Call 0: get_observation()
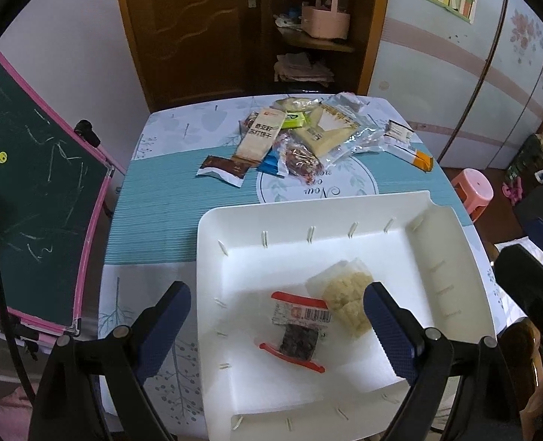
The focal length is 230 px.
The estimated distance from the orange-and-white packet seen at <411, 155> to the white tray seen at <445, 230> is 8 inches.
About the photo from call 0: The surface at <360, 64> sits 30 inches from the camera.
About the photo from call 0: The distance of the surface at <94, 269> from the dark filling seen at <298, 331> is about 39 inches.
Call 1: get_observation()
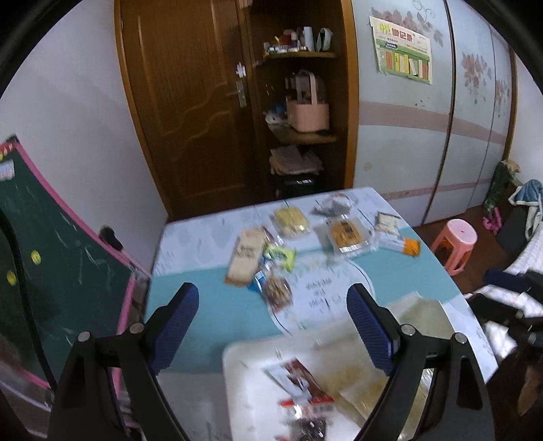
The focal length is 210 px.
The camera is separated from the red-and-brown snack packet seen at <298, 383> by 9 inches.
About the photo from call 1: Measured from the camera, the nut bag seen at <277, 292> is 14 inches away.
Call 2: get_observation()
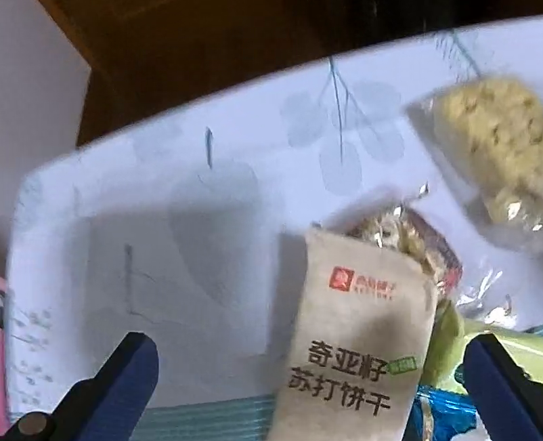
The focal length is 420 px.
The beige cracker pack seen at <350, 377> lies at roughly 6 inches from the camera.
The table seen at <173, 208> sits 10 inches from the camera.
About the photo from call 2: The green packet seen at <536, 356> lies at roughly 6 inches from the camera.
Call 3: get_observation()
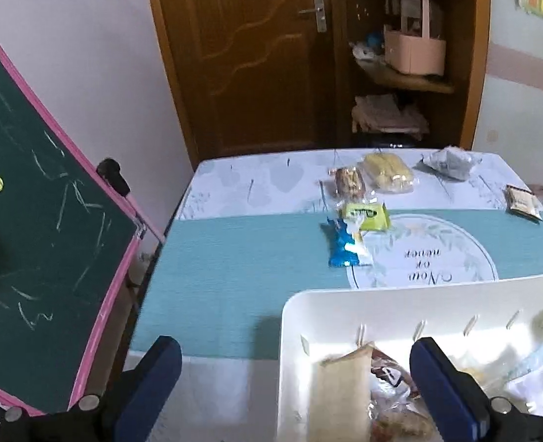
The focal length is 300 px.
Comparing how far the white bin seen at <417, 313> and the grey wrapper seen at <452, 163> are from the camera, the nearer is the white bin.
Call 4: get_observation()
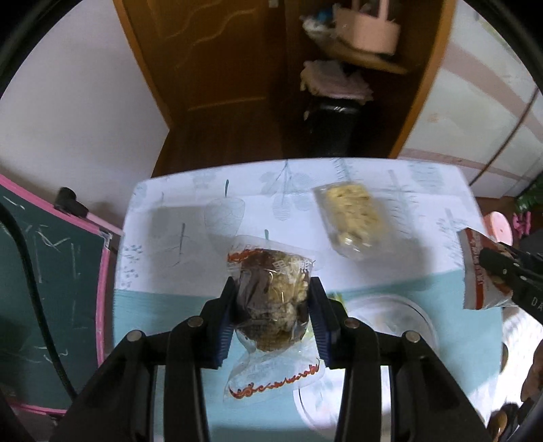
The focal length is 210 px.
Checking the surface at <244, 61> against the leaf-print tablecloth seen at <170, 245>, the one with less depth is the leaf-print tablecloth seen at <170, 245>.
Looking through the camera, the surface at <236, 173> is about 12 inches away.
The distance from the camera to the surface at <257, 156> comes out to 47 inches.
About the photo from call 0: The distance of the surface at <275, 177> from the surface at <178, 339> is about 11 inches.
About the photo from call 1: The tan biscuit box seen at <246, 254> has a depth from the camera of 17 inches.
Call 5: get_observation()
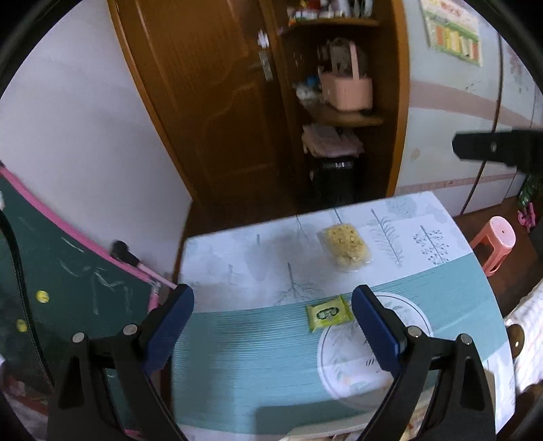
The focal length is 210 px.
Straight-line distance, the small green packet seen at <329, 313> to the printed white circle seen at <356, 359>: 4 inches.
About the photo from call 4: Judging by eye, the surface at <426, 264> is 9 inches from the camera.
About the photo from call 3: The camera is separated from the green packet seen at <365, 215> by 16 inches.
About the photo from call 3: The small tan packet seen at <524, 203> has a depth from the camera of 15 inches.
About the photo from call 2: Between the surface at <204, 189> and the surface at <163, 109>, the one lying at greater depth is the surface at <163, 109>.
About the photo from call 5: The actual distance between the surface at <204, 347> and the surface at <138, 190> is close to 38 inches.
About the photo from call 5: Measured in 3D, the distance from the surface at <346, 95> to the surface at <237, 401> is 39 inches.
